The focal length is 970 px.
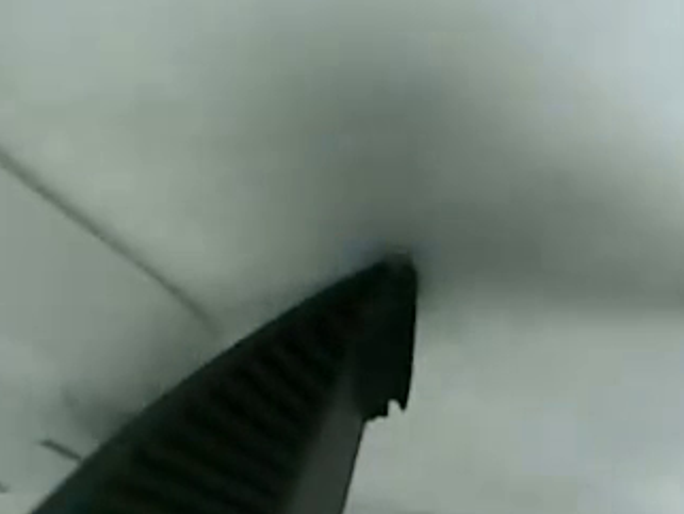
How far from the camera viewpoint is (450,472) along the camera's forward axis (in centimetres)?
17.0

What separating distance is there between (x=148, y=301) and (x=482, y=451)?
0.212ft

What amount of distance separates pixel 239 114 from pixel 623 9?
0.043m

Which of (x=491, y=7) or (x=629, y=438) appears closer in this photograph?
(x=491, y=7)

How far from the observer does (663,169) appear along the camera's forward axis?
0.356 feet

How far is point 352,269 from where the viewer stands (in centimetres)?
12.8

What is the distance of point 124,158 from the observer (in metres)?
0.115

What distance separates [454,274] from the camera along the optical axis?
0.418 ft

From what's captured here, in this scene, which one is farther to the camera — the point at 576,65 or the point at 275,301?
the point at 275,301

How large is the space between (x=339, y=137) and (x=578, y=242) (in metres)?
0.034

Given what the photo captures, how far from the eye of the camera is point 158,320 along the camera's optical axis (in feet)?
0.431

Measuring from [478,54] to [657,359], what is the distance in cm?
6.2

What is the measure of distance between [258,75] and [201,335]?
0.159 feet

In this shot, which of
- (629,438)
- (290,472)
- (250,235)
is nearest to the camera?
(290,472)

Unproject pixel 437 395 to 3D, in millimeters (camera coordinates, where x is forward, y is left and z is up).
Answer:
(151, -15, -21)

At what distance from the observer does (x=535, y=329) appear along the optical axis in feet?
0.445

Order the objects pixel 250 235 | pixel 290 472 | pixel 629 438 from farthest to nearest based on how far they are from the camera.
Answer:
pixel 629 438
pixel 250 235
pixel 290 472

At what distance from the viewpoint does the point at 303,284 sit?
132mm

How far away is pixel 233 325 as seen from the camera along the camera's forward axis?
0.140 m

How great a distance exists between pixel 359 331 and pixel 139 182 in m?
0.032

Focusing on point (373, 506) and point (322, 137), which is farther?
point (373, 506)

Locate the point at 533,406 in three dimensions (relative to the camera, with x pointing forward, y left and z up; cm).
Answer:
(15.2, -3.0, -2.3)

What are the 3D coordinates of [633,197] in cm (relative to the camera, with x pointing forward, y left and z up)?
(11.3, -3.5, 0.7)
